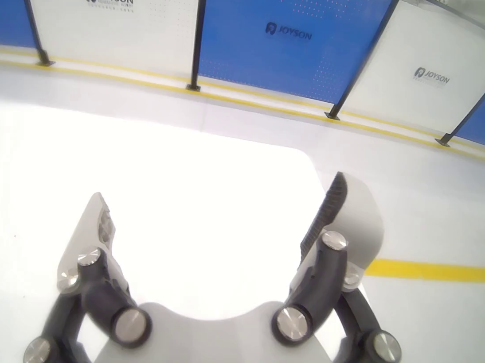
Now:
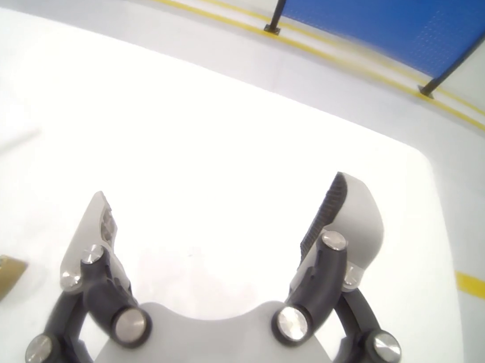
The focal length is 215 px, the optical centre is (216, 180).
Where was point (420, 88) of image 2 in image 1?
[326, 114]
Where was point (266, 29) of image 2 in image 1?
[187, 88]
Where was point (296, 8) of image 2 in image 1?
[210, 68]
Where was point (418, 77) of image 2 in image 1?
[323, 106]
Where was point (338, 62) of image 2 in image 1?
[255, 105]
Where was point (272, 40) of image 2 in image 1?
[194, 96]
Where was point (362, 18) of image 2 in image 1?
[265, 68]
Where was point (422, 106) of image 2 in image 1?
[334, 128]
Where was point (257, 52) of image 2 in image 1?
[182, 106]
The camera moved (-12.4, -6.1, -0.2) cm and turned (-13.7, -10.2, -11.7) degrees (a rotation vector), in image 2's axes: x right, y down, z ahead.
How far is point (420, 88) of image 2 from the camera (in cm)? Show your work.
Match in image 1: (326, 114)
Lens distortion: too large to triangulate
Depth by eye ≈ 178.7 cm
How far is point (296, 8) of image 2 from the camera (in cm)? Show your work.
Match in image 1: (210, 68)
Lens distortion: too large to triangulate
Depth by eye ≈ 166.5 cm
